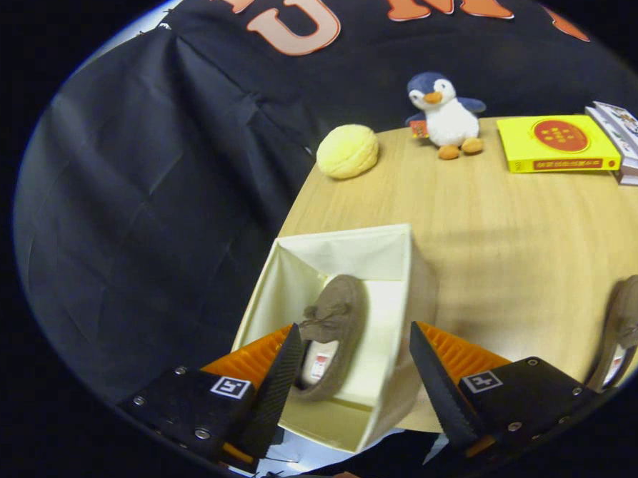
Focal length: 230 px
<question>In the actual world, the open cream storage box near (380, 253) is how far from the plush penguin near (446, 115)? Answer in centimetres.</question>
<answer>approx. 39.2cm</answer>
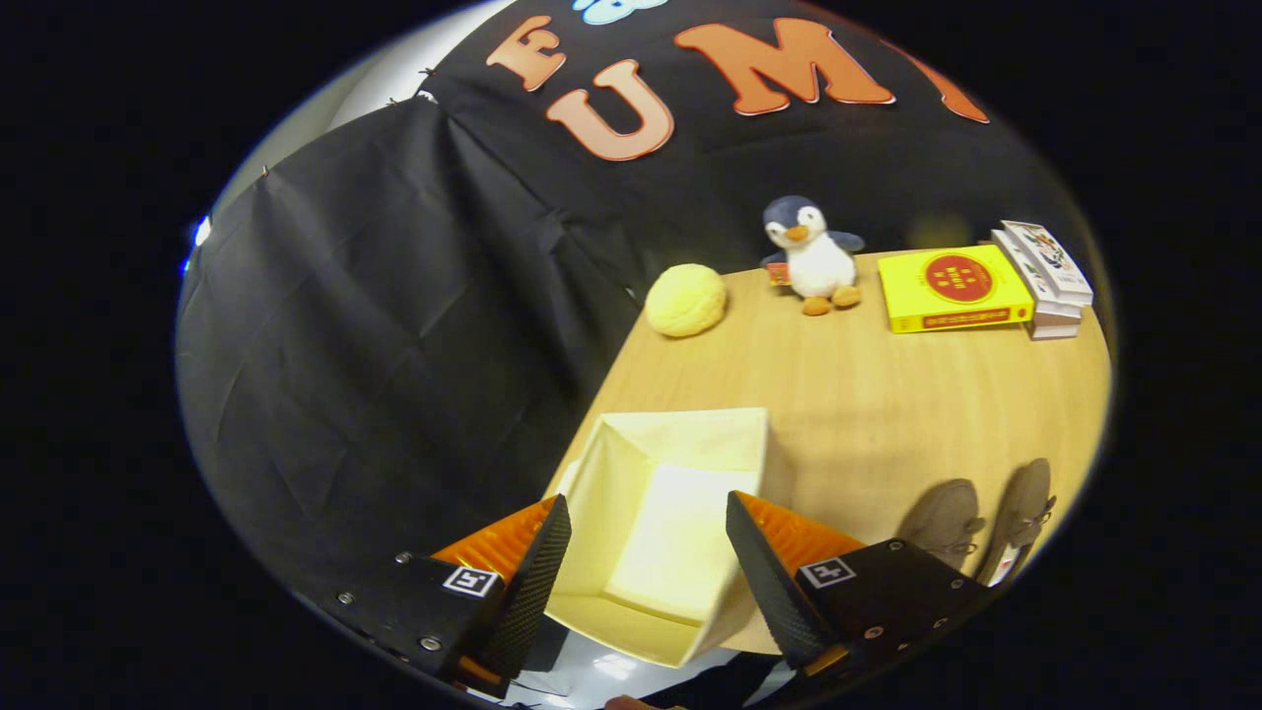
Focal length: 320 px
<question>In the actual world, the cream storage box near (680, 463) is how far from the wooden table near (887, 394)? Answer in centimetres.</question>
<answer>approx. 31.8cm</answer>
